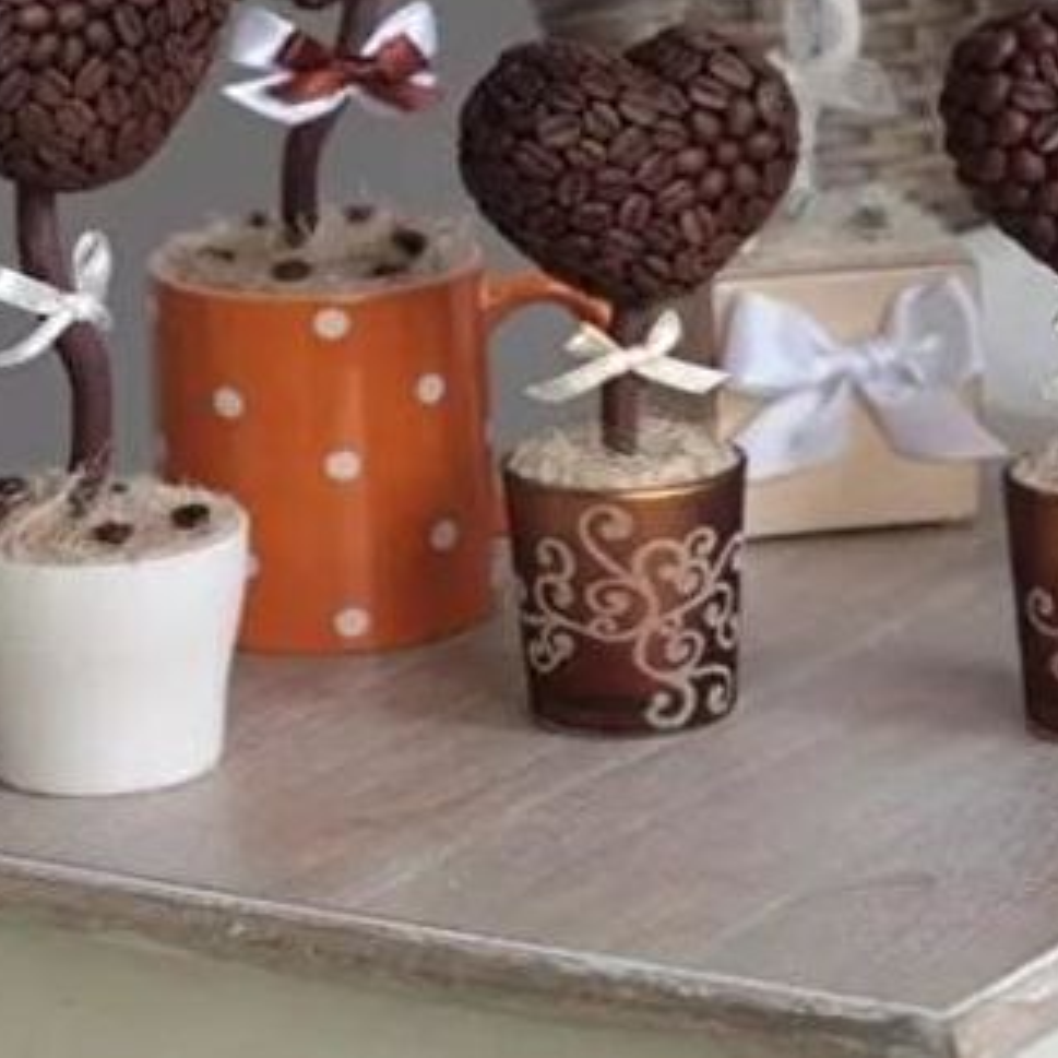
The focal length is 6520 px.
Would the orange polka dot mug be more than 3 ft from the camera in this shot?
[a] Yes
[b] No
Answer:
a
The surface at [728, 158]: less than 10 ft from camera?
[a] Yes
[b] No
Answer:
a
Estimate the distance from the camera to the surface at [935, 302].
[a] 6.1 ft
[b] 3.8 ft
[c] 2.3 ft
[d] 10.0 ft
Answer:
a
